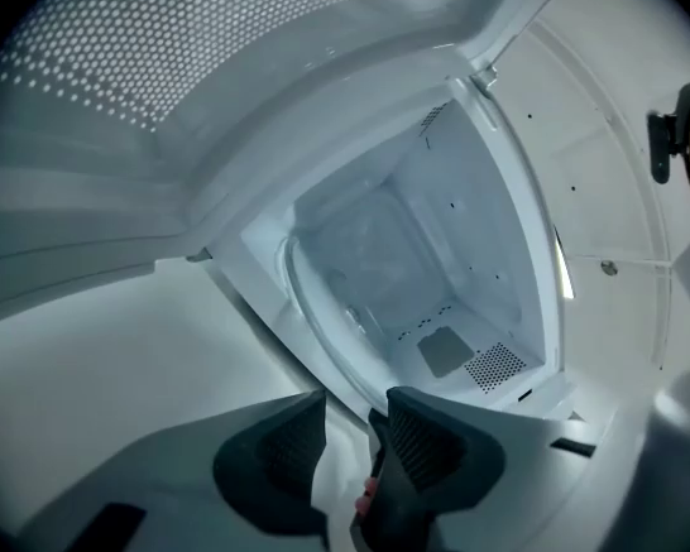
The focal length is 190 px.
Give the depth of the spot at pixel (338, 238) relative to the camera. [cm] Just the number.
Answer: 36.5
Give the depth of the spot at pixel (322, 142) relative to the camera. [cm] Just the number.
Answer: 9.2
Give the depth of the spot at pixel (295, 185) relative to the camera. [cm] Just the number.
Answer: 11.3
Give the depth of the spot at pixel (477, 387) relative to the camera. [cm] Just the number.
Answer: 18.2
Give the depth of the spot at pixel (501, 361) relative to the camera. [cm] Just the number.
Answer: 18.5
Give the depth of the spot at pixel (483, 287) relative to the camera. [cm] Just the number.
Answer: 26.1
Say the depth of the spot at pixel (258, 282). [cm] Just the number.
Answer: 13.0
